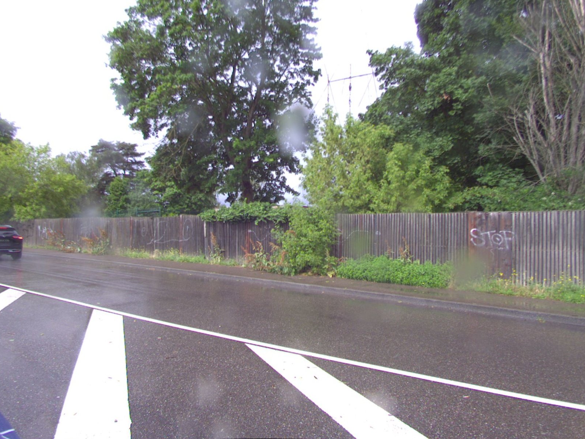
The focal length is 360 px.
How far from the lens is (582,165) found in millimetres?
9746

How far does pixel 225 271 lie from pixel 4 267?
8842mm

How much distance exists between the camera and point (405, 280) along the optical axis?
1044 cm

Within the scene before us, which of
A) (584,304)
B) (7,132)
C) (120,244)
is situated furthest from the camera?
(7,132)

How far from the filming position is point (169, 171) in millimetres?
26153

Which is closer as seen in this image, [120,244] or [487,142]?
[487,142]

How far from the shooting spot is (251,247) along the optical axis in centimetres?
1445

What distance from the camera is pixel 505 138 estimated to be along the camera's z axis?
39.8 feet

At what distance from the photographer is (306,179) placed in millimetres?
15058

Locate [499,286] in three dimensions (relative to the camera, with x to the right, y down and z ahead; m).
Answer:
(5.21, 1.66, 9.63)

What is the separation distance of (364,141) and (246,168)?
36.2 feet

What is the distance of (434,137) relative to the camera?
14.3 meters

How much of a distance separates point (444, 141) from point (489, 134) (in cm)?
253

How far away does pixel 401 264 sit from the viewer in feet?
35.1

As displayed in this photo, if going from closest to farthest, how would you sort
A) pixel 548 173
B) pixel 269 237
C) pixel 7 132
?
pixel 548 173, pixel 269 237, pixel 7 132

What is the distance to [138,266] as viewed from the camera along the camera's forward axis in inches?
562

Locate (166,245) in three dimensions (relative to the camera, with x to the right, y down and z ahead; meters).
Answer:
(-6.04, 1.22, 17.16)

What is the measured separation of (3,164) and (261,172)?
19150 mm

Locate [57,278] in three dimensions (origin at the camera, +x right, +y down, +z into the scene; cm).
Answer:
(-720, 175, 1068)

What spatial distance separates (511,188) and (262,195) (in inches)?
856

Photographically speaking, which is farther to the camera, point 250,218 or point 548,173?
point 250,218

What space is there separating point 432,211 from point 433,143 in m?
3.09
